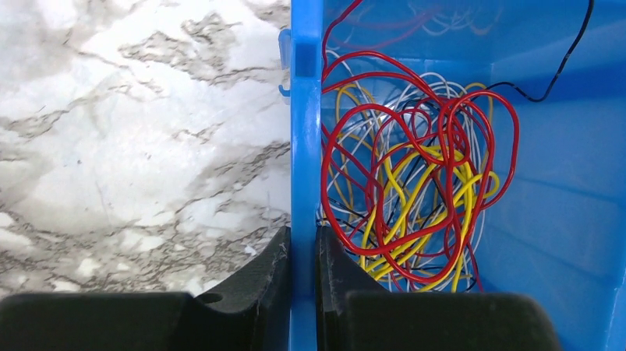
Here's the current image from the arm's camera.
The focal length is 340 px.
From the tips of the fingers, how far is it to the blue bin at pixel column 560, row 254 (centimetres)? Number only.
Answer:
13.6
